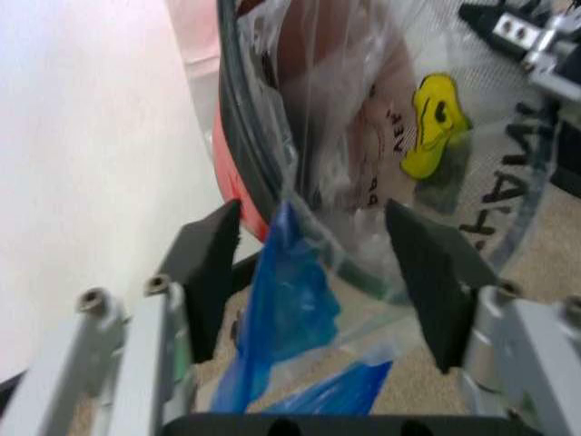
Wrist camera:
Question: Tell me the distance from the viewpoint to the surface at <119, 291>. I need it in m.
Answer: The surface at <119, 291> sits about 0.476 meters away.

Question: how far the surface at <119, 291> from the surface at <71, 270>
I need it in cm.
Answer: I'd say 7.2 centimeters.

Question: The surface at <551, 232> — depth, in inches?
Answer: 23.7 inches, roughly.

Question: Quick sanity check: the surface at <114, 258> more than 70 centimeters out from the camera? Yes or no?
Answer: no

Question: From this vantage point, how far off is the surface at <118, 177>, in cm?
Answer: The depth is 40.9 centimeters.

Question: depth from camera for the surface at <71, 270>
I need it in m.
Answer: Somewhere near 0.430 meters.

